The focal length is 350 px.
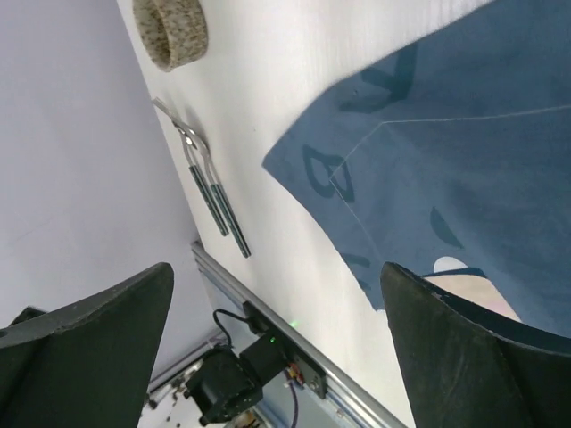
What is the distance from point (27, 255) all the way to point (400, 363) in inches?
24.84

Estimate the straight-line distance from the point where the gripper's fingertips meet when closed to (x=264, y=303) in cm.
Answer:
43.5

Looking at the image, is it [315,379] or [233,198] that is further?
[315,379]

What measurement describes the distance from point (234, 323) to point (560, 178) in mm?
688

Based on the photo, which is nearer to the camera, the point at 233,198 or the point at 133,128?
the point at 233,198

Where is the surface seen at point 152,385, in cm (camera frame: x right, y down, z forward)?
(-30.7, 38.8, 79.7)

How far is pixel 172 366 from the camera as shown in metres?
0.837

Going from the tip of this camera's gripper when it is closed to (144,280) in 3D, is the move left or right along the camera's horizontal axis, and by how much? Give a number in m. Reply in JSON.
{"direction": "left", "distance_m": 0.044}

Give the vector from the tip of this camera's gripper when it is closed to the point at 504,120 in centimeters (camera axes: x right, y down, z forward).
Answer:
(10.4, -6.4, 0.9)

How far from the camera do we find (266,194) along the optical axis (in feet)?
1.240

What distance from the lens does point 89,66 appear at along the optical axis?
1.697ft

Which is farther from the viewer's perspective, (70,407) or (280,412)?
(280,412)

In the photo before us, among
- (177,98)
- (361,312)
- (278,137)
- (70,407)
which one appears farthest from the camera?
(177,98)

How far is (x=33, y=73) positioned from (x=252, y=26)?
393 mm

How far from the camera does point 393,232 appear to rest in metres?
0.250

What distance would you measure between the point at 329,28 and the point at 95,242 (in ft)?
1.886

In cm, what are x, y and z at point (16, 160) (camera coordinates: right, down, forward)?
(-39.2, -8.2, 50.3)

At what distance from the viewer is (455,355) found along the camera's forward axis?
8.6cm

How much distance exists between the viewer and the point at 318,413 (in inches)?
23.52

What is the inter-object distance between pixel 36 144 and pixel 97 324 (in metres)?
0.550

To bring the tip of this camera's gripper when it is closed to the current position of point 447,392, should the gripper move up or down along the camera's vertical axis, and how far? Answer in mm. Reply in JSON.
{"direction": "down", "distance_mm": 26}

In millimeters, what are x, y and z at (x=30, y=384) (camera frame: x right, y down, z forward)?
(-47, 31, 64)

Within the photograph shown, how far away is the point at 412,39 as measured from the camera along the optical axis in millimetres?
175

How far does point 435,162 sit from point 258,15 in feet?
0.554

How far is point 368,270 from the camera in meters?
0.294

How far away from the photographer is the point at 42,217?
0.553 meters

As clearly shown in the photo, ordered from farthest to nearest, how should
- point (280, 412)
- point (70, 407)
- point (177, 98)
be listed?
1. point (280, 412)
2. point (177, 98)
3. point (70, 407)
